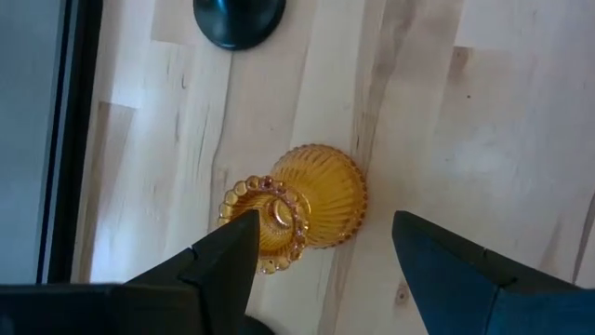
1. From the tips of the fingers, how far is it to the amber ribbed holder near (319,222)?
1: 1cm
2: 6cm
3: 3cm
4: 2cm
2
